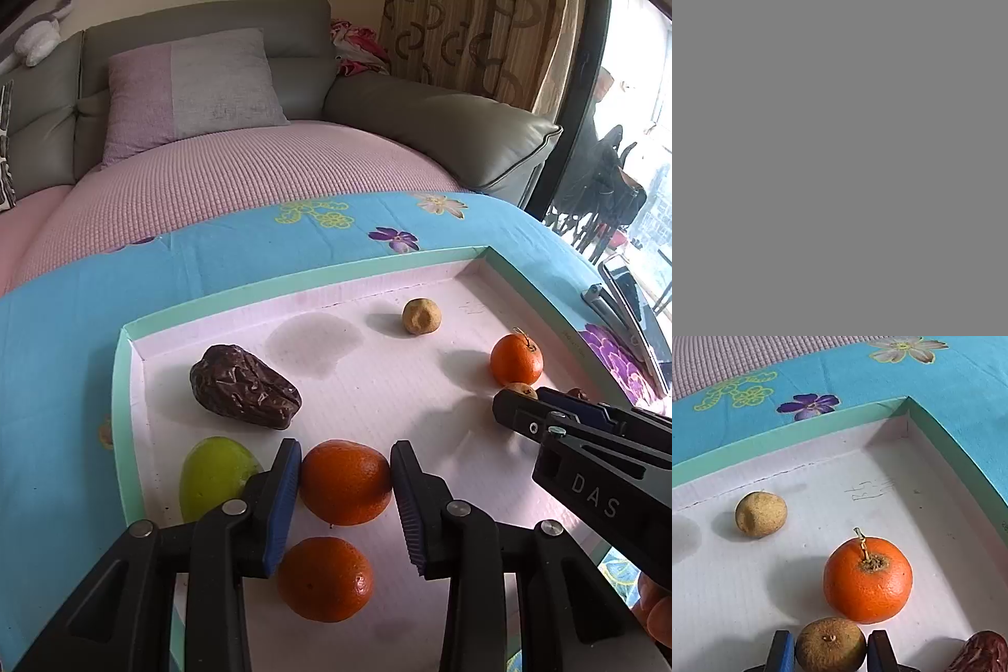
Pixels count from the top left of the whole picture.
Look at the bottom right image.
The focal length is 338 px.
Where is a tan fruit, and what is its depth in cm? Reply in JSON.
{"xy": [761, 514], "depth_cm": 16.5}
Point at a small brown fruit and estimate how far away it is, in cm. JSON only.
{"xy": [829, 648], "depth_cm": 11.8}
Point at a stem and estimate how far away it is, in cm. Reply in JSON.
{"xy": [863, 547], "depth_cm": 12.9}
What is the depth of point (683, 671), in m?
0.144
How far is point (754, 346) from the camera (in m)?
0.347
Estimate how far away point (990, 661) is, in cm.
10.8
